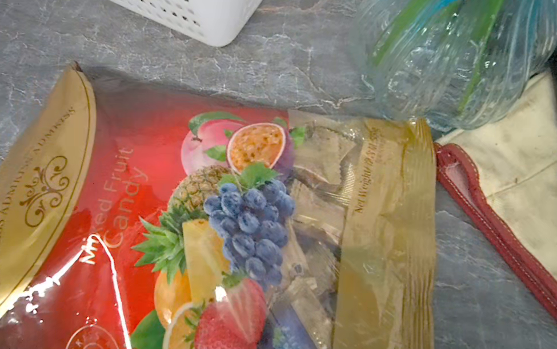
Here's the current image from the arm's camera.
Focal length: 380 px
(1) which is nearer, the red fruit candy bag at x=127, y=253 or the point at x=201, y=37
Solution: The red fruit candy bag at x=127, y=253
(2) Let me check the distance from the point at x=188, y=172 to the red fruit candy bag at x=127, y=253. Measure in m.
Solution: ~0.05m
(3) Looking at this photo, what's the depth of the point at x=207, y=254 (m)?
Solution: ~0.19m
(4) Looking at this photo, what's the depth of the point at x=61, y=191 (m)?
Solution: ~0.19m
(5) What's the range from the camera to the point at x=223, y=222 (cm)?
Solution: ~20cm
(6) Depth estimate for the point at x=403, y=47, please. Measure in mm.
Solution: ~244mm
